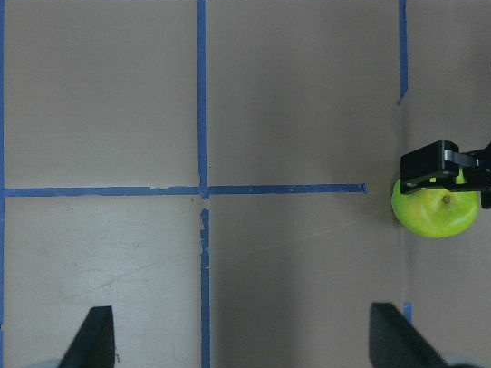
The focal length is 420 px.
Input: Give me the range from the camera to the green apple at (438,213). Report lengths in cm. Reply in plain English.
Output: Close to 43.6 cm.
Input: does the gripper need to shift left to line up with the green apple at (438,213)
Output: No.
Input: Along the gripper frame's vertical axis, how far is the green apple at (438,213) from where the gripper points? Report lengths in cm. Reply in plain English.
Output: It's 2.6 cm down in the gripper's frame.
